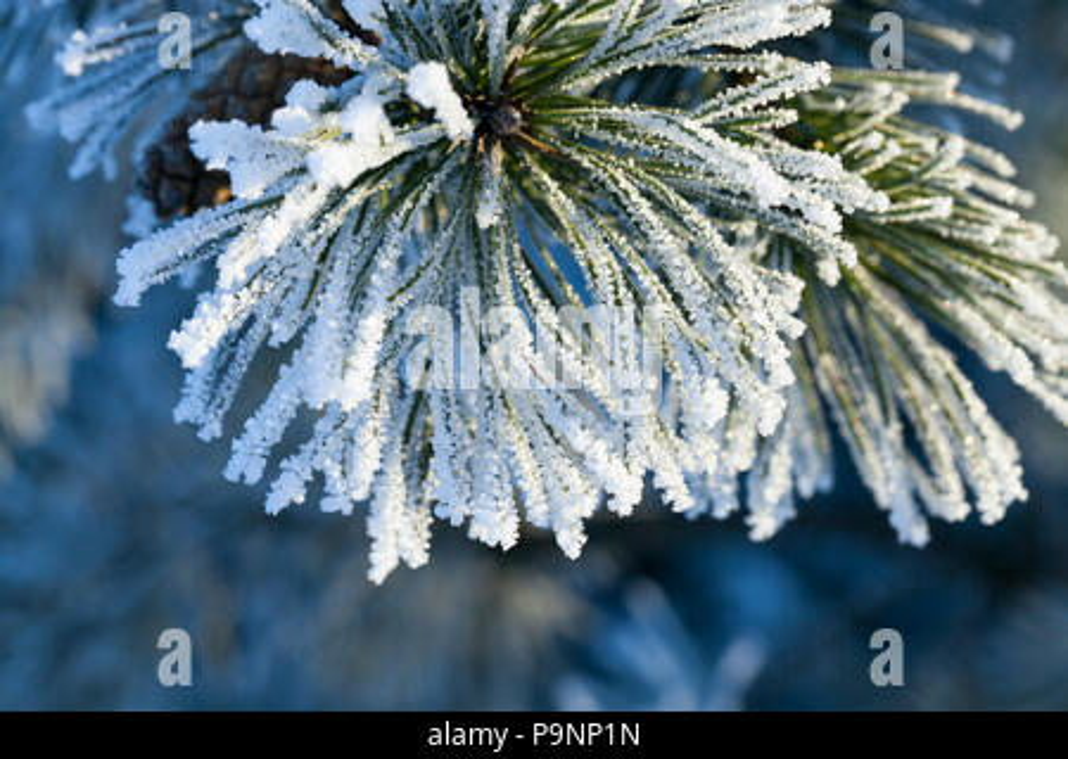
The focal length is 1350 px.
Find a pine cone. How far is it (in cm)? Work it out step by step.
Pixel: (221, 103)
Opposite edges: (150, 200), (302, 58)
Size in pixels = √((302 − 150)² + (200 − 58)²) = 208 px
Actual size ≈ 3.0 cm
Depth = focal length × actual size / size in pixels = 1350 × 3.0 / 208 = 19.5 cm
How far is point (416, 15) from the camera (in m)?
0.159
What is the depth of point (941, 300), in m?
0.189
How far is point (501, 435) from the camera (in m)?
0.160
